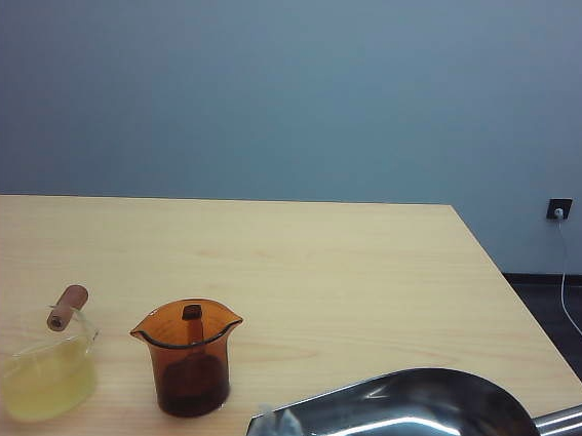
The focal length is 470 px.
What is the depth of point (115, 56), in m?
1.578
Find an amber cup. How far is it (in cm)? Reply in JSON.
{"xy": [190, 355], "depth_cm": 29.8}
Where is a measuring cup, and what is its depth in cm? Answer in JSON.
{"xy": [48, 363], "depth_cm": 32.0}
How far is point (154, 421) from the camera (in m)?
0.318
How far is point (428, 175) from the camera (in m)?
1.893
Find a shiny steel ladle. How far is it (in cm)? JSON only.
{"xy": [439, 432], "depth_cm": 28.2}
